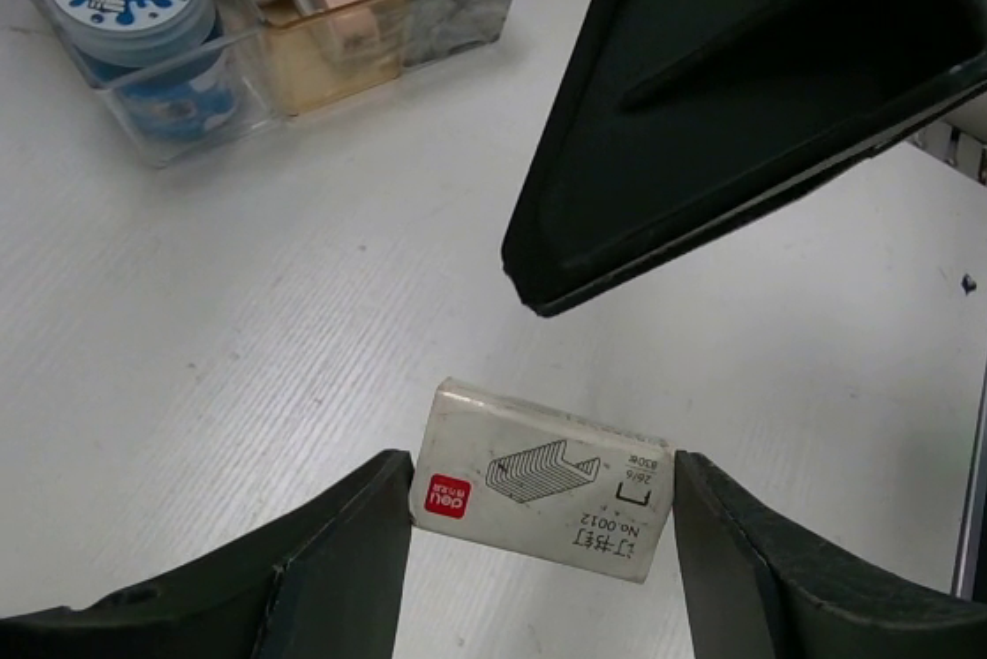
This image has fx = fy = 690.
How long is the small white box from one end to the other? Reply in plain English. close to 5.2 centimeters
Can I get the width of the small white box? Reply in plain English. I'd say 3.0 centimeters.
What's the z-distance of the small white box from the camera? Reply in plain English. It's 14.2 centimeters away.
